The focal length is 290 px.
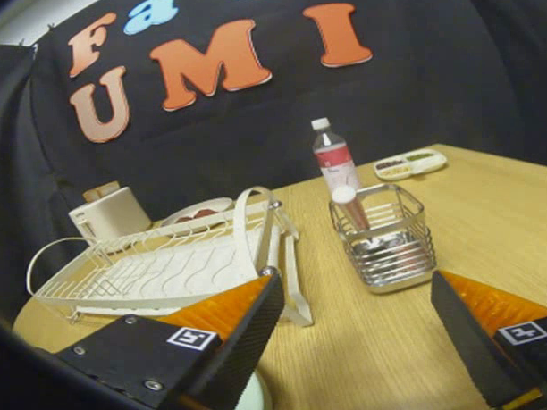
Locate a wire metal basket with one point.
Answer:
(391, 252)

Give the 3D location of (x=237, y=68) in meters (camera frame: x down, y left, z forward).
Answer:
(-0.442, 0.125, 0.758)

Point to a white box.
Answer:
[111,214]

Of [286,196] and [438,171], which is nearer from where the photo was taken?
[438,171]

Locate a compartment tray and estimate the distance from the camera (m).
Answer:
(410, 163), 0.564 m

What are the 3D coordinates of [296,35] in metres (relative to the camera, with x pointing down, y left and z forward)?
(-0.552, -0.037, 0.706)

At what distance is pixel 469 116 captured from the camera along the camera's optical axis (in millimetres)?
714

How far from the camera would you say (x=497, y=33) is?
21.88 inches

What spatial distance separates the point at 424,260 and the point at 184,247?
0.443 m

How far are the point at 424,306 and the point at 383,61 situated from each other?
787 mm

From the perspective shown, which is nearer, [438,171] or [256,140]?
[438,171]

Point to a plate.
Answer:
(249, 409)

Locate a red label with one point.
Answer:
(333, 157)

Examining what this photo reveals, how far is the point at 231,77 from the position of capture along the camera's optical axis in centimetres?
76.9

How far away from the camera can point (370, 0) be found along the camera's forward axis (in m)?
0.636

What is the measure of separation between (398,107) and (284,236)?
590 mm

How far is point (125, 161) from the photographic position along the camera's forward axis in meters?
0.895

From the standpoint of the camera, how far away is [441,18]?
1.981 ft

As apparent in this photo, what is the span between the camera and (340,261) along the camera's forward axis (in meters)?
0.332

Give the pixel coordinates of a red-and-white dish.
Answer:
(201, 209)

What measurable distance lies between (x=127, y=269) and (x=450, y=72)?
1.030 metres

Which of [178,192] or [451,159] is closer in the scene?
[451,159]

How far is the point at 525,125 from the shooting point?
2.109 feet
